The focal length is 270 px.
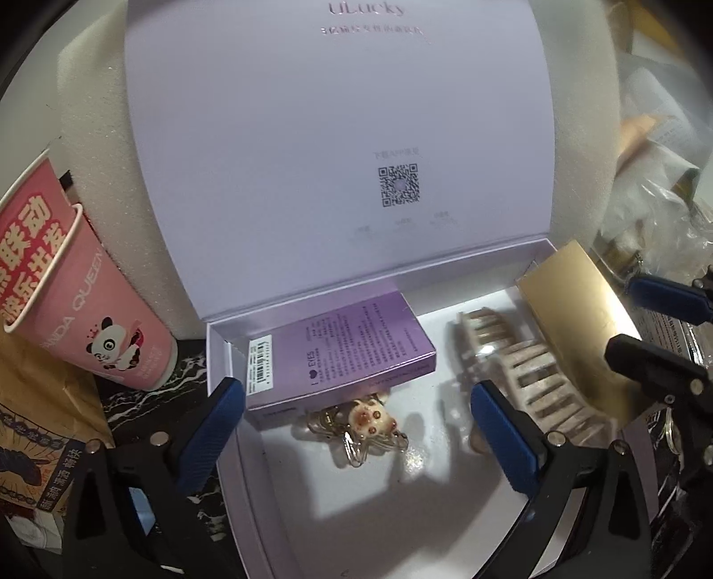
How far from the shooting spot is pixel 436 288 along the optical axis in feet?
0.530

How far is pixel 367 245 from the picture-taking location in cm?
12.8

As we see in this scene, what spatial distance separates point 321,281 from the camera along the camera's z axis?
0.133 metres

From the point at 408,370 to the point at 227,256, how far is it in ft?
0.321

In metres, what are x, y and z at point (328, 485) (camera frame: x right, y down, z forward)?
(-0.016, 0.107, 0.132)

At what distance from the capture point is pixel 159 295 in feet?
0.486

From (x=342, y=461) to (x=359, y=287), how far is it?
101mm

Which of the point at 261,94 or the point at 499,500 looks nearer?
the point at 261,94

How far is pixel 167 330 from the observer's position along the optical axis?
174 mm

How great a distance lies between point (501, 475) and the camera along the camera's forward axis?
12.6 cm

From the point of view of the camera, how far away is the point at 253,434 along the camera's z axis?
139mm

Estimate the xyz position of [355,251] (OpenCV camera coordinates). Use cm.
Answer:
(0.0, -2.4, 12.9)

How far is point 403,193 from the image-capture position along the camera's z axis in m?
0.118

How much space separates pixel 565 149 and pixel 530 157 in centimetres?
3.6

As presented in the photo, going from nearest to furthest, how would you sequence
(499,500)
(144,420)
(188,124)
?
(188,124) → (499,500) → (144,420)

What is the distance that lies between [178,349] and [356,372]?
16.0 cm

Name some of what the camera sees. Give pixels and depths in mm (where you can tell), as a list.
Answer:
- pink paper cup (85, 312)
- white rectangular gift box (339, 526): 118 mm
- flat purple cardboard carton (352, 348): 128 mm
- gold key ring (368, 423)

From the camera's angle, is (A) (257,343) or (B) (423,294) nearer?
(A) (257,343)
